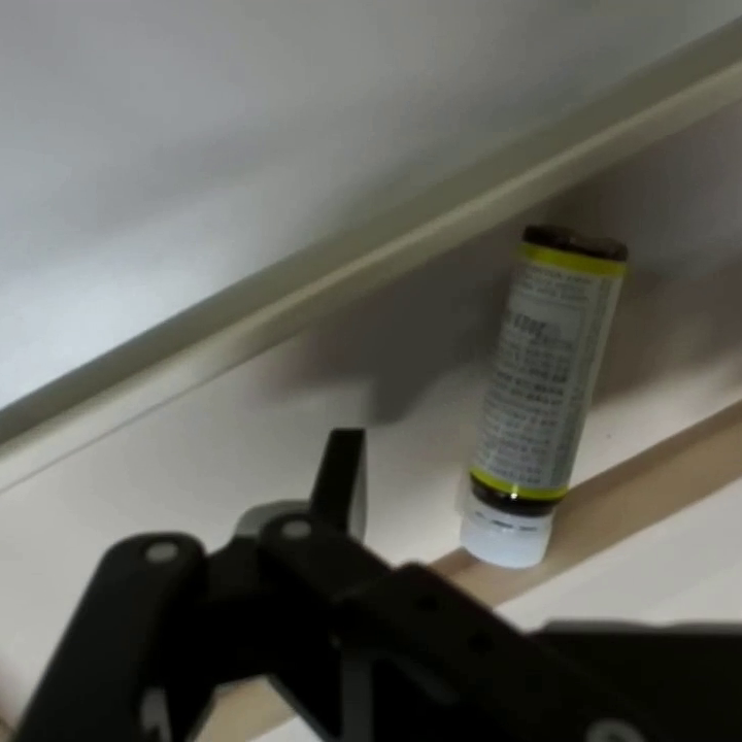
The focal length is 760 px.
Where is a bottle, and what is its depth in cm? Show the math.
Position in the image: (571, 264)
Opposite edges: (499, 565), (579, 234)
Span in pixels = sqrt((579 - 499)**2 + (565 - 234)**2) = 341 px
True span ~ 8.1 cm
Depth = focal length * true span / span in pixels = 760 * 8.1 / 341 = 18.1 cm
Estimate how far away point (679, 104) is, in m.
0.160
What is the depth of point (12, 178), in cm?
16.2
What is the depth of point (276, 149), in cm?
17.0
